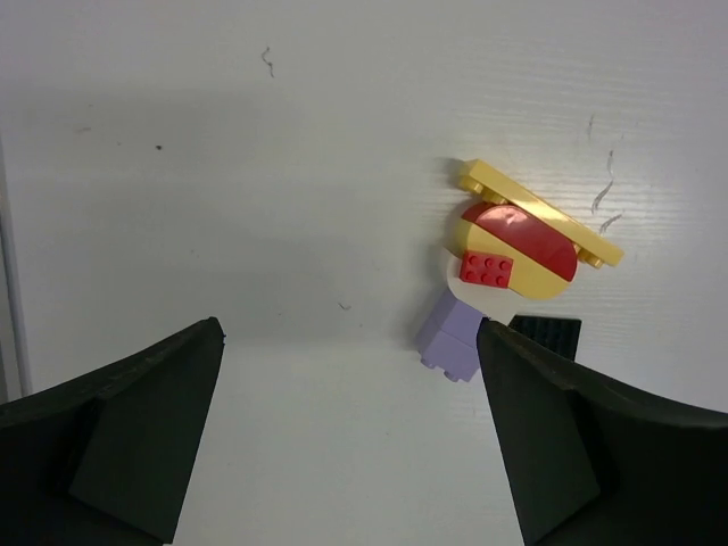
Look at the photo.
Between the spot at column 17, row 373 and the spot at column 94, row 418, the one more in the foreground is the spot at column 94, row 418.
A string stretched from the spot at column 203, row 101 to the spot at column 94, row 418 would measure 21.4 cm.
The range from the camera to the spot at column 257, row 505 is 30.5 cm.
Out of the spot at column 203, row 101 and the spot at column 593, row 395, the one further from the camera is the spot at column 203, row 101.
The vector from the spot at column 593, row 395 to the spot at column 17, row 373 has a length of 33.8 cm.
